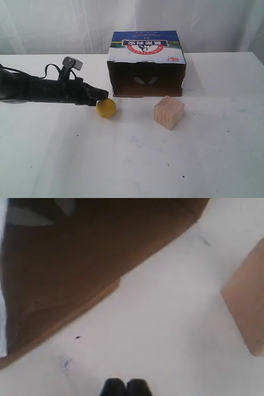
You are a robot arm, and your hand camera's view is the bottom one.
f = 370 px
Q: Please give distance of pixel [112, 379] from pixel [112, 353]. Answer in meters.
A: 0.097 meters
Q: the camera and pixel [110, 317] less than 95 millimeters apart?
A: No
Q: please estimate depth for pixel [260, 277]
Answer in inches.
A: 9.6 inches
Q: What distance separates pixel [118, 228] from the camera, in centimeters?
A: 29.0 centimeters
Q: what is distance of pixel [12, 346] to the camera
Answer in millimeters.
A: 187 millimeters
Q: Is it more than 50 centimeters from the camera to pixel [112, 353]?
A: No
